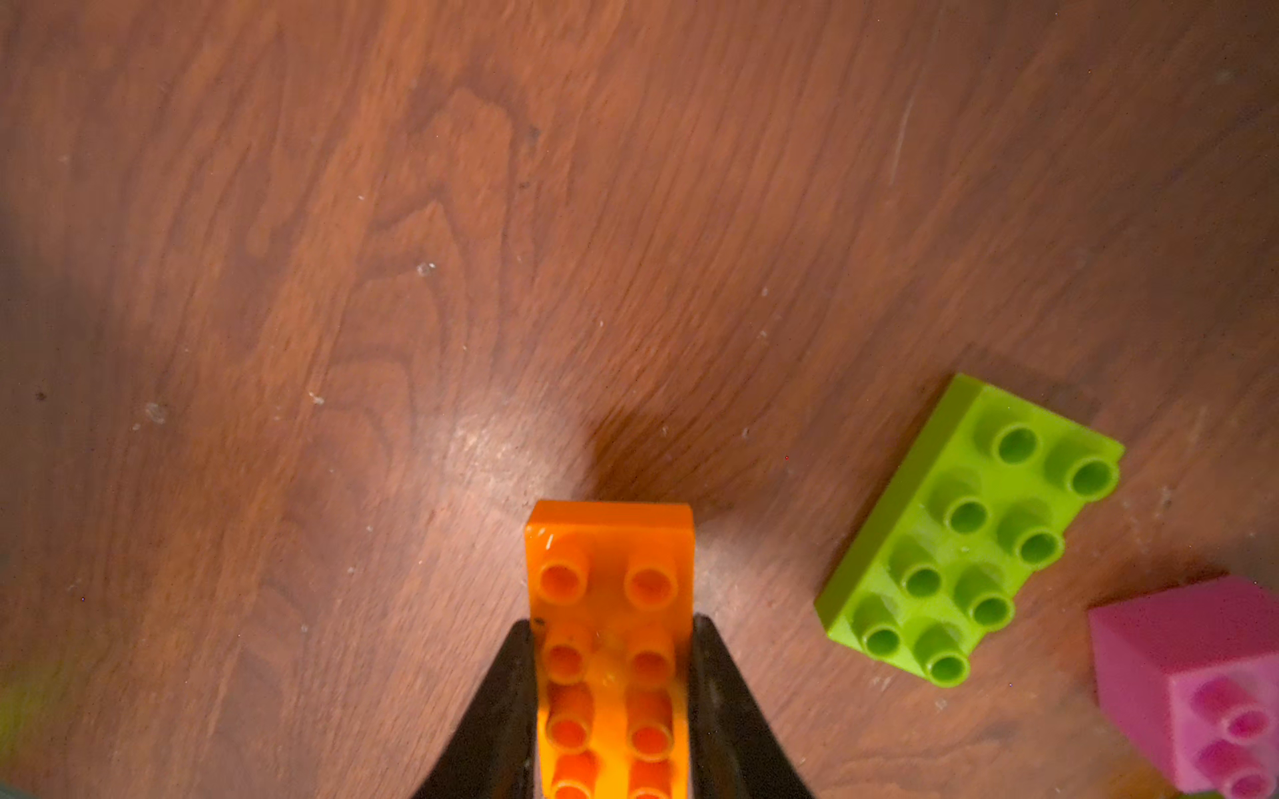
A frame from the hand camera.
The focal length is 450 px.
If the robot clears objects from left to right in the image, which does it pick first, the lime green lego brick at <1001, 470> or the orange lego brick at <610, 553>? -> the orange lego brick
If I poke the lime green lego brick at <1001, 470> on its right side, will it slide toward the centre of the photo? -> yes
